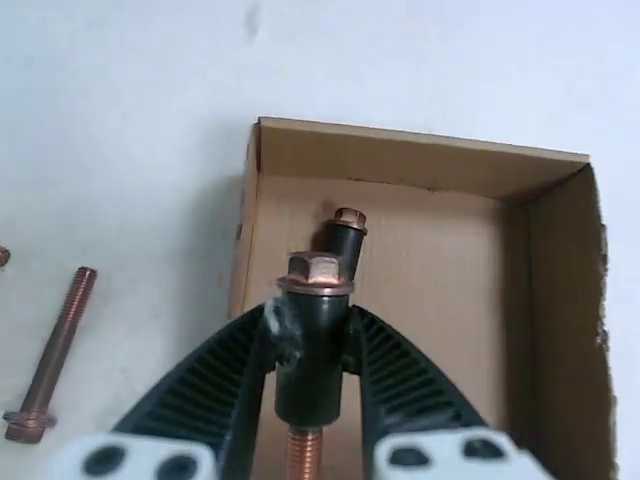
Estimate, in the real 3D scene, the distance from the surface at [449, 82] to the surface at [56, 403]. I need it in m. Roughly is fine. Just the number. 0.26
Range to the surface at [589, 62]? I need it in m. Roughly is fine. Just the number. 0.28
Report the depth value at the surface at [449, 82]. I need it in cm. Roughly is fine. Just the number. 27
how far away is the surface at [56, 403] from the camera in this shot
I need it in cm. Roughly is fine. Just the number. 20
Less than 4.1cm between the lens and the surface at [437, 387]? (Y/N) N
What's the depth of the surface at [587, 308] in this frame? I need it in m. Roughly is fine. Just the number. 0.20
